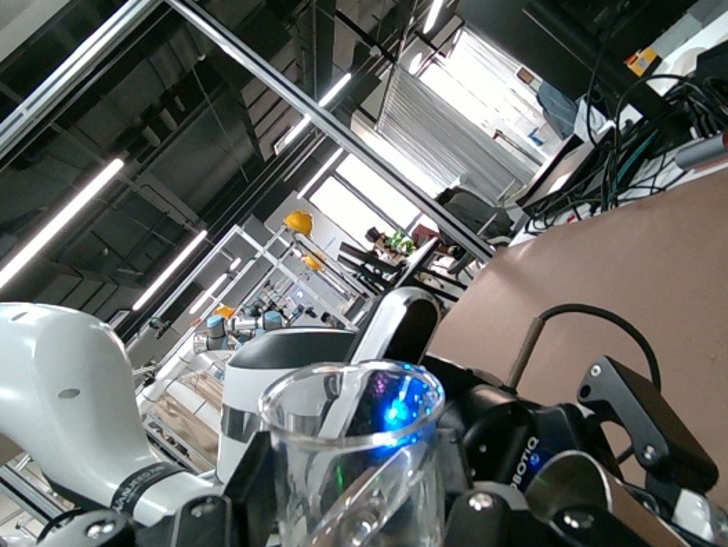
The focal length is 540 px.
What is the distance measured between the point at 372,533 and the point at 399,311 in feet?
0.524

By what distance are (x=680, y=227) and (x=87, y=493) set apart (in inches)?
24.92

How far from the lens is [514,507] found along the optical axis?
5.36 inches

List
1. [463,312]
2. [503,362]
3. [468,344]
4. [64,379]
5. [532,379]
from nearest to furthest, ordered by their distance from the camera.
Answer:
[64,379]
[532,379]
[503,362]
[468,344]
[463,312]

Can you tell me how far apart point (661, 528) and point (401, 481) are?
0.268 feet

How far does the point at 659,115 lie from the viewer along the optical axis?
807 millimetres

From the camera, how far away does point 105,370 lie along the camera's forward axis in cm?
46.4

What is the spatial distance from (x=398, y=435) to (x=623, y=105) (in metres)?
0.809

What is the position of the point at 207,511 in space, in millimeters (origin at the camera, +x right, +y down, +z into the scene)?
(-33, 50, 116)

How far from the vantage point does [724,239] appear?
1.591ft

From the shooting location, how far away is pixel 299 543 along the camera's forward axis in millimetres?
140

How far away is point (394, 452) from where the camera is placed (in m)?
0.130

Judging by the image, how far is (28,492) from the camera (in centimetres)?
123.6

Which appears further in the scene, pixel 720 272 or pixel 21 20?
pixel 21 20

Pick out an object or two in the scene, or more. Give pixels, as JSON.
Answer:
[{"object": "beaker", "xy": [350, 478]}]

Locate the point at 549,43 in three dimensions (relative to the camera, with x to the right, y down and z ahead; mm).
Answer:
(344, -427, 960)

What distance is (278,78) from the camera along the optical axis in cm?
139.4

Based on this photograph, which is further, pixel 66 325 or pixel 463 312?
pixel 463 312
